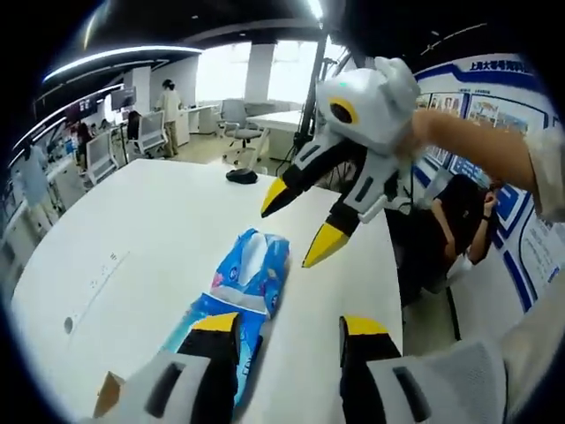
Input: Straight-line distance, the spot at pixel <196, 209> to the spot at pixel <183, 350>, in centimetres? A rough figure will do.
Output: Just about 43 cm.
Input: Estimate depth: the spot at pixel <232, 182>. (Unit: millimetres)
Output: 553 mm or so.
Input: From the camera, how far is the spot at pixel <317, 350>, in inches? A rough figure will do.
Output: I'd say 9 in.
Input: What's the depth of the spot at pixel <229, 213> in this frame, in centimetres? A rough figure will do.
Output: 43 cm from the camera.
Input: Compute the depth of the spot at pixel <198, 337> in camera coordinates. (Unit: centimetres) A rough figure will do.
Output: That's 7 cm.
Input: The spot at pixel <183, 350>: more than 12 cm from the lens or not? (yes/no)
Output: no
